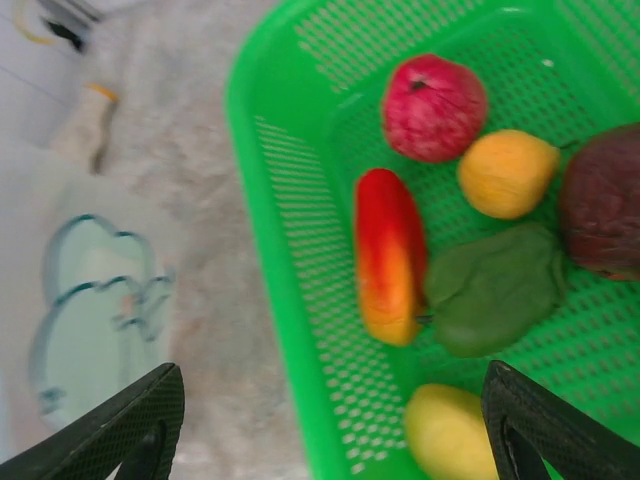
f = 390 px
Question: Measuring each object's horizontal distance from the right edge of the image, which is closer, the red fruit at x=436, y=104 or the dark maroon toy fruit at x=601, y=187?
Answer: the dark maroon toy fruit

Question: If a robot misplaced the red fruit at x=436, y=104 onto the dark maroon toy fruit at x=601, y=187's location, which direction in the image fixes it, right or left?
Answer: left

